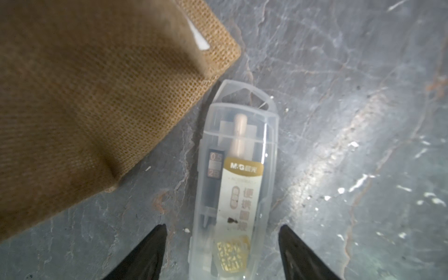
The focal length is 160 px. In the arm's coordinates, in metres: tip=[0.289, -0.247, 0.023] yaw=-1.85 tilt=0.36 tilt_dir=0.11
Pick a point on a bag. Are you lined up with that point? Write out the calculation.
Bag: pixel (97, 97)
Where the gripper would land: (222, 230)
Offset right in the image: about -0.056 m
Offset up in the image: about 0.072 m
Image right, in the arm's axes = (cos(yaw), sin(yaw)) = (cos(-1.85), sin(-1.85)) = (-0.276, -0.961)
Image up, in the arm's axes = (-sin(yaw), cos(yaw)) = (0.961, -0.276)
Move = offset right * image right + offset up * image up = -0.056 * (-0.276, -0.961) + 0.072 * (0.961, -0.276) = (0.085, 0.034) m
New position = tip + move = (0.289, -0.247) + (0.085, 0.034) = (0.374, -0.213) m
Distance to move = sqrt(0.085^2 + 0.034^2) = 0.092 m
Lined up (within 0.02 m)? 0.092 >= 0.02, so no
